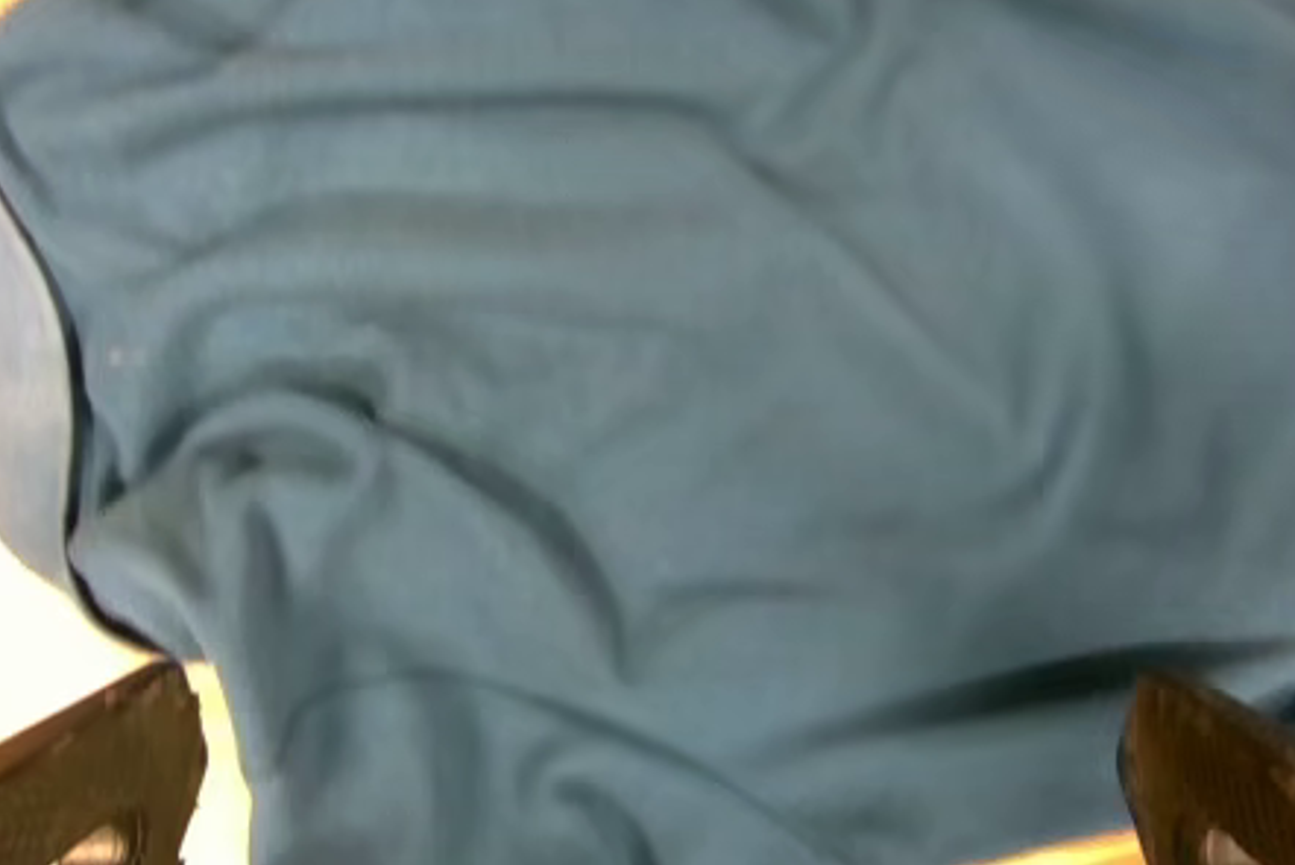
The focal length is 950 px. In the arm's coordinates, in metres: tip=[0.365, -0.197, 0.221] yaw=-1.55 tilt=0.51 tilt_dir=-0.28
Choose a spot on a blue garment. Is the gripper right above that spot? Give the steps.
Blue garment: pixel (763, 303)
Spot straight below the gripper: (554, 494)
Error right in the image ≈ 0.072 m
Error up in the image ≈ 0.067 m
Image right, in the arm's axes = (cos(yaw), sin(yaw)) = (cos(-1.55), sin(-1.55)) = (0.021, -1.000)
Image up, in the arm's axes = (-sin(yaw), cos(yaw)) = (1.000, 0.021)
Move = error right × image right + error up × image up = 0.072 × (0.021, -1.000) + 0.067 × (1.000, 0.021) = (0.069, -0.071) m
Target = tip + move = (0.365, -0.197) + (0.069, -0.071) = (0.434, -0.268) m
Length of the move = √(0.069² + (-0.071)²) = 0.099 m
Lined up (within 0.02 m)? 0.099 ≥ 0.02, so no
